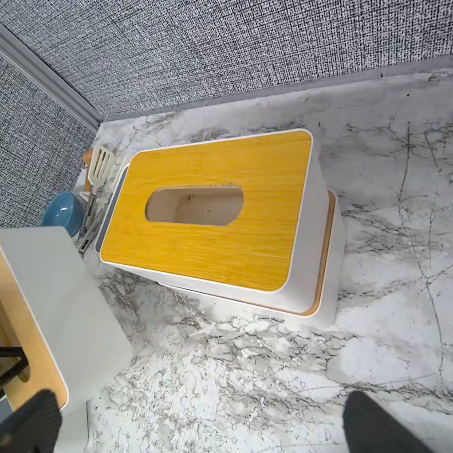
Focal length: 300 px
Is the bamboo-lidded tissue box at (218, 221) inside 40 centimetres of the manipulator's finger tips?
Yes.

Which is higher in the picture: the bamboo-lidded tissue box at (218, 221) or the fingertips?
The bamboo-lidded tissue box at (218, 221).

